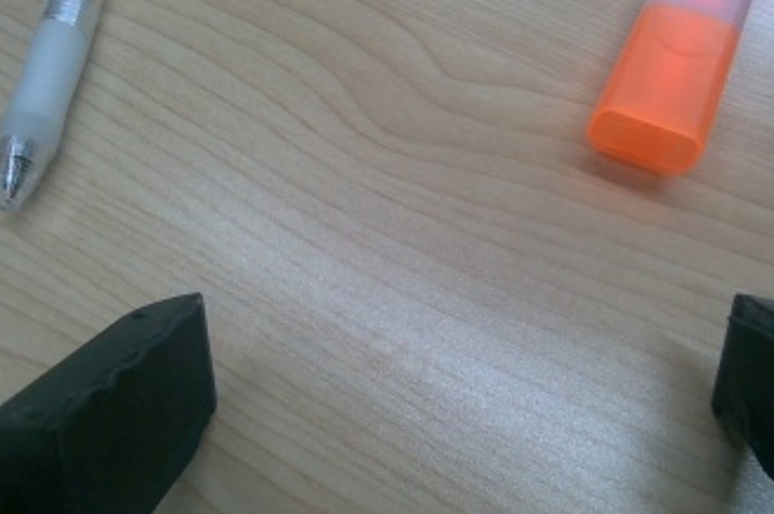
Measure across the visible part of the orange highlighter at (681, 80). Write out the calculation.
Real size ≈ 2.3 cm
Opposite edges: (616, 59), (719, 93)
Size in pixels = √((719 - 616)² + (93 - 59)²) = 108 px
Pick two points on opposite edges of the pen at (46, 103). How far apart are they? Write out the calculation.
Real size ≈ 1.3 cm
Opposite edges: (12, 93), (66, 110)
Size in pixels = √((66 - 12)² + (110 - 93)²) = 57 px
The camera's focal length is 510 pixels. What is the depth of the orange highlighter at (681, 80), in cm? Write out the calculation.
Distance = focal length × real size / size in pixels = 510 × 2.3 / 108 = 10.9 cm
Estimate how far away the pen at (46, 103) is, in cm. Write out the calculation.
Distance = focal length × real size / size in pixels = 510 × 1.3 / 57 = 11.6 cm
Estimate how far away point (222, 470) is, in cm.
9.2
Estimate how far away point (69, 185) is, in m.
0.120
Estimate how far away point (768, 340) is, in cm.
7.1
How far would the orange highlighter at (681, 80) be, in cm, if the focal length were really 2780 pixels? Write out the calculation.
Distance = focal length × real size / size in pixels = 2780 × 2.3 / 108 = 59.2 cm
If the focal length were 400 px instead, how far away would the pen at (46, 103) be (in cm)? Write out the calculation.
Distance = focal length × real size / size in pixels = 400 × 1.3 / 57 = 9.1 cm
